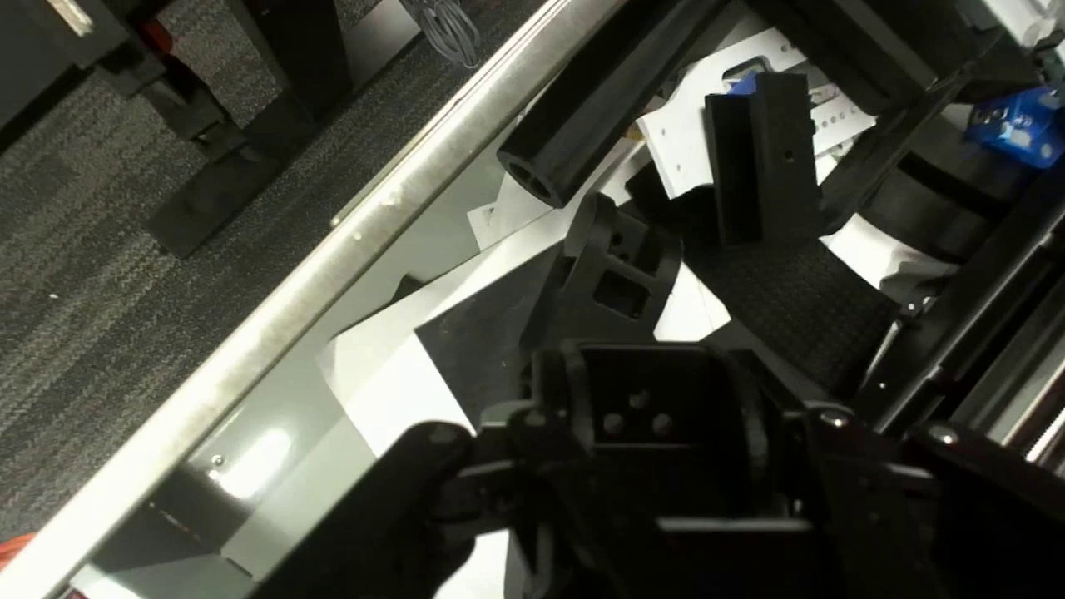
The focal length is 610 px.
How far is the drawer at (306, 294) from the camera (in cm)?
19.9
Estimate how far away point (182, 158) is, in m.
0.89
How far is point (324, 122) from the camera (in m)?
0.92
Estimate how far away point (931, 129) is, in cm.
33.0
